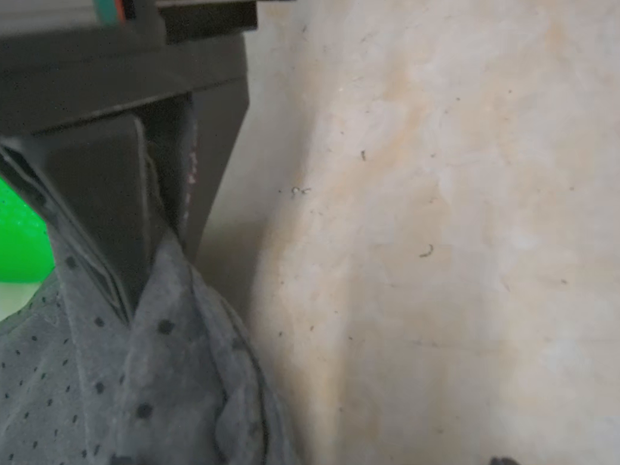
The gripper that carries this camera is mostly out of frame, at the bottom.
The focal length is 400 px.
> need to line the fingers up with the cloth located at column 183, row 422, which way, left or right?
left
